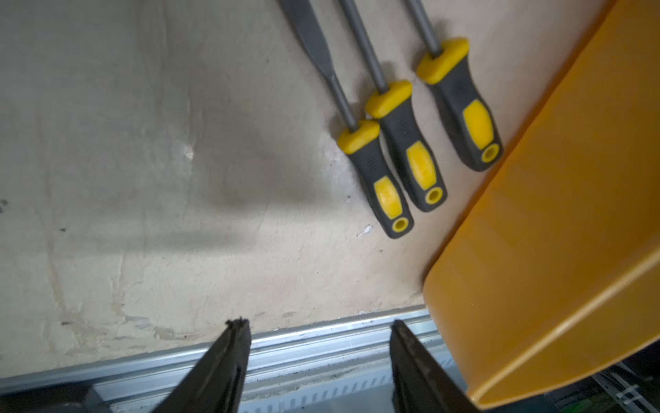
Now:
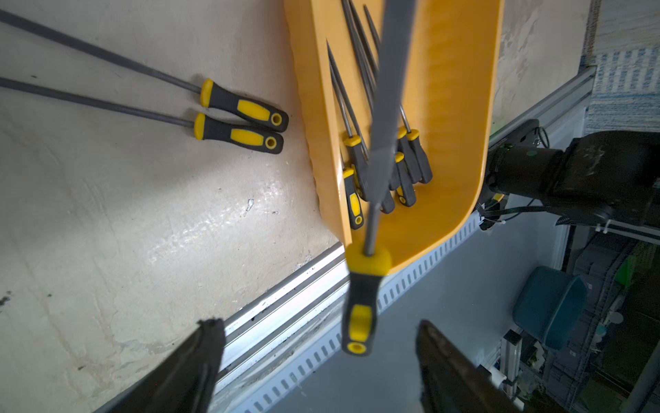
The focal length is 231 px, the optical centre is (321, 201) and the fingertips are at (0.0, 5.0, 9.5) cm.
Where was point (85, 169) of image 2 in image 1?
[201, 78]
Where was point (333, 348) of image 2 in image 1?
[333, 394]
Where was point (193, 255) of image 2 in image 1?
[266, 258]
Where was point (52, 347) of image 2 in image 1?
[39, 290]
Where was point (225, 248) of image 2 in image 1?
[305, 265]
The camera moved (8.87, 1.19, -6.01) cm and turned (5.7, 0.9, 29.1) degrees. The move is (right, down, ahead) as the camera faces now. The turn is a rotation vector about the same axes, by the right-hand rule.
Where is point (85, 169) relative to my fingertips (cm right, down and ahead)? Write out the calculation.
Match in image 1: (201, 78)
Lens distortion: small
Without the rotation = (201, 78) rotated by (-5.7, -0.9, -29.1) degrees = (162, 176)
Parallax in x = 162 - 85 = 77 px
Pixels from centre = 162 - 321 = -159 px
Depth = (focal length × move right - pixels from centre × move ahead) / parallax = (231 × 8.87 - (-159) × (-6.01)) / 77 = (2048.97 - 955.59) / 77 = 1093.38 / 77 = 14.2 cm
Right of the camera ≈ -14.5 cm
Down from the camera ≈ -1.8 cm
From the fingertips = (right, down, depth) - fingertips = (-14.5, -1.8, 14.2) - (0.0, 5.0, 9.5) = (-14.5, -6.8, 4.7) cm
Is that point where the fingertips would close? no
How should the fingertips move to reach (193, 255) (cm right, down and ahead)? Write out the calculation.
Match in image 1: (266, 258)
Lens distortion: small
Without the rotation = (266, 258) rotated by (-5.7, -0.9, -29.1) degrees = (302, 304)
Parallax in x = 302 - 193 = 109 px
Pixels from centre = 302 - 321 = -19 px
Depth = (focal length × move right - pixels from centre × move ahead) / parallax = (231 × 8.87 - (-19) × (-6.01)) / 109 = (2048.97 - 114.19) / 109 = 1934.78 / 109 = 17.8 cm
Right of the camera ≈ -9.8 cm
Down from the camera ≈ 3.9 cm
From the fingertips = (right, down, depth) - fingertips = (-9.8, 3.9, 17.8) - (0.0, 5.0, 9.5) = (-9.8, -1.1, 8.3) cm
Is that point where the fingertips would close? no
